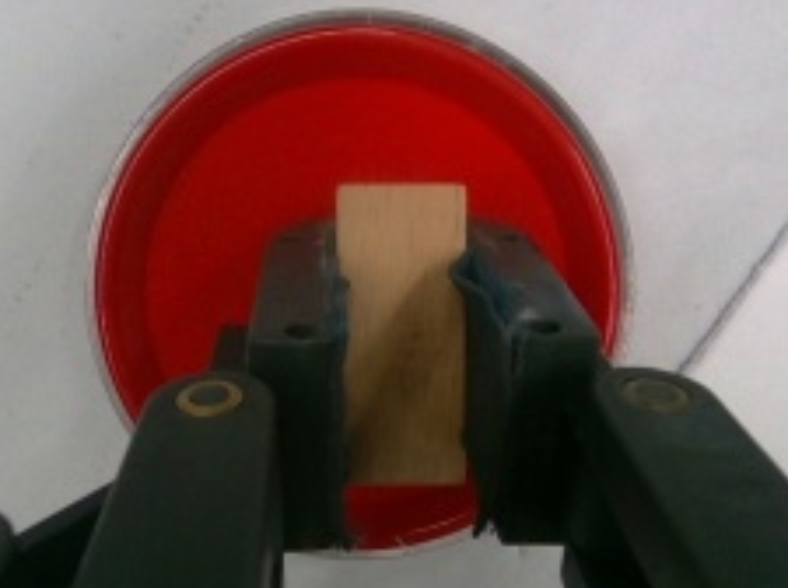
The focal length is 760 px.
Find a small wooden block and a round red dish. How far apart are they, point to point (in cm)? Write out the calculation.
Small wooden block: at (401, 218), depth ~ 9.0 cm
Round red dish: at (351, 96), depth ~ 10.8 cm
Offset in the image plane ~ 2.1 cm
Depth offset = 10.8 - 9.0 = 1.8 cm
Total distance = sqrt(offset in the image plane**2 + depth offset**2) = sqrt(2.1**2 + 1.8**2) = 2.8 cm
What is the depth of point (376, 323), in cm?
9.1
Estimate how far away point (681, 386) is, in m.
0.08
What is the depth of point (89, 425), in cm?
12.8
